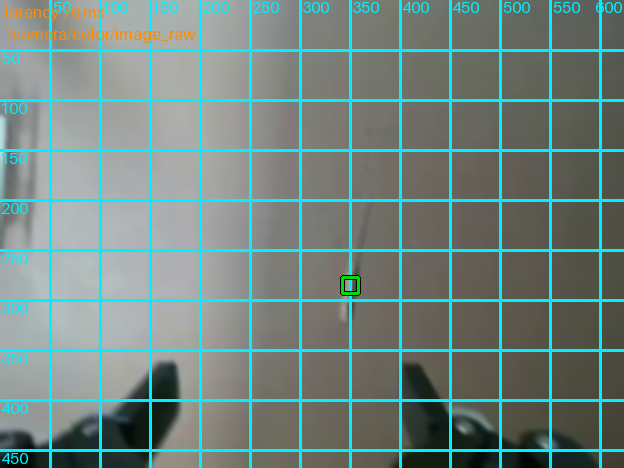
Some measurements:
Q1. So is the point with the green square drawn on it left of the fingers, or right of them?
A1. right

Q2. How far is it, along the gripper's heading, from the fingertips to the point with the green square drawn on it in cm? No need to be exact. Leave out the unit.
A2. 42

